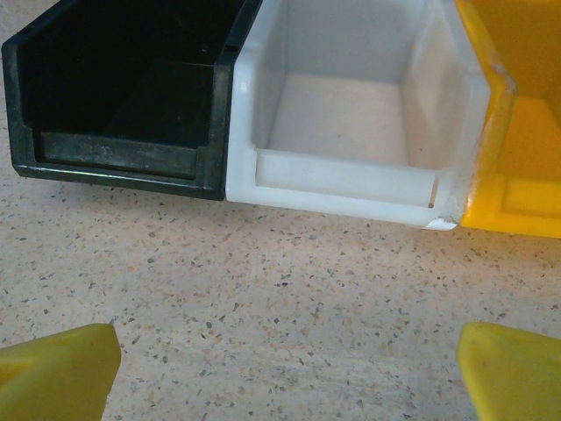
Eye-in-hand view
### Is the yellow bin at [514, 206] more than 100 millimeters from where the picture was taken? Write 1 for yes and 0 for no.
1

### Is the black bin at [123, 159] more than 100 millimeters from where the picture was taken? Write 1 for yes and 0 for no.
1

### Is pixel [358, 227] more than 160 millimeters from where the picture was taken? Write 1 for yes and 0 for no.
1

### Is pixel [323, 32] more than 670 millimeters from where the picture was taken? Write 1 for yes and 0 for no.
0

